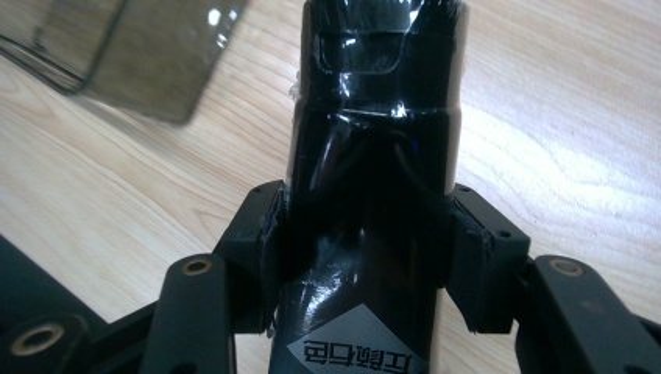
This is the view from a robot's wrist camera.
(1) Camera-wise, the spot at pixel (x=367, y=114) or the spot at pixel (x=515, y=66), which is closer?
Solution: spot at pixel (x=367, y=114)
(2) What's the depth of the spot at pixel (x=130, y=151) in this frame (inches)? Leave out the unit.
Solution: 9.0
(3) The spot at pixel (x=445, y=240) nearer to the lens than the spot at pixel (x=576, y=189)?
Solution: yes
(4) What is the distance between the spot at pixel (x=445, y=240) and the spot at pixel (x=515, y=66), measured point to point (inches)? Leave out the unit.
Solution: 5.6
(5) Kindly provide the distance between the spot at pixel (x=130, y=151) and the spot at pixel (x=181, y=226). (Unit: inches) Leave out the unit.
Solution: 2.6
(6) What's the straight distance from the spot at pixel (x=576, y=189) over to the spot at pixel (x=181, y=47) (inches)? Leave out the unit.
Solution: 8.7
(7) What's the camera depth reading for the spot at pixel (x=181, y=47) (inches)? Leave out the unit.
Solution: 7.3
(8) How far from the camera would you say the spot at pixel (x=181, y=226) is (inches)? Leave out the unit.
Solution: 8.6
